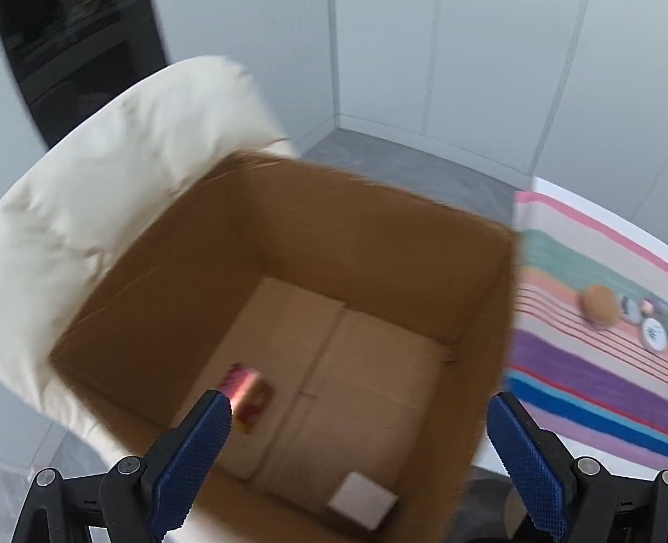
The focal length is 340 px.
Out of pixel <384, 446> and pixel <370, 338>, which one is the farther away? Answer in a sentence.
My answer is pixel <370, 338>.
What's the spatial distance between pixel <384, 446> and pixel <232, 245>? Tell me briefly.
Somewhere around 29.5 centimeters.
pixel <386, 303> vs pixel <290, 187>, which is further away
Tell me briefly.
Farther: pixel <386, 303>
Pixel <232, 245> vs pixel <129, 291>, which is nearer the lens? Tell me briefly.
Pixel <129, 291>, by the look of it.
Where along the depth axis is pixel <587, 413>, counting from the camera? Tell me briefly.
Roughly 29.8 centimeters.
